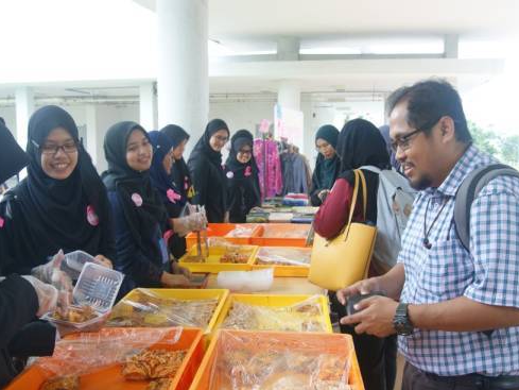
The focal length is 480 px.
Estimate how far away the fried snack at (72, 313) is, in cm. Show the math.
Opposite edges: (51, 315), (98, 315)
Actual size: about 13.0 cm
Size in pixels = 98 - 51 = 47 px
Depth = focal length * actual size / size in pixels = 480 * 13.0 / 47 = 132.8 cm
